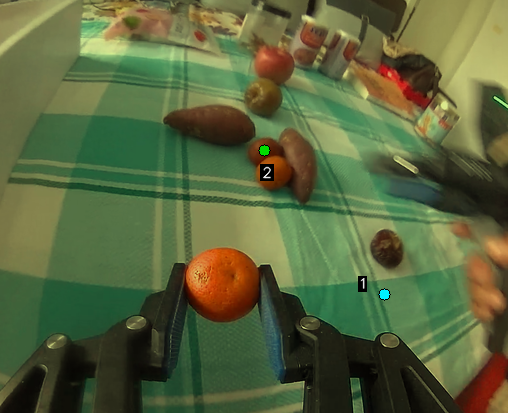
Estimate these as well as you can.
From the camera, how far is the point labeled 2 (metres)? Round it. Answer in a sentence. I'd estimate 0.25 meters.
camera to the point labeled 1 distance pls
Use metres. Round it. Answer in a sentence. I'd estimate 0.22 meters.
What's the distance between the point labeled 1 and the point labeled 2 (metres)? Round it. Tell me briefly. 0.18 meters
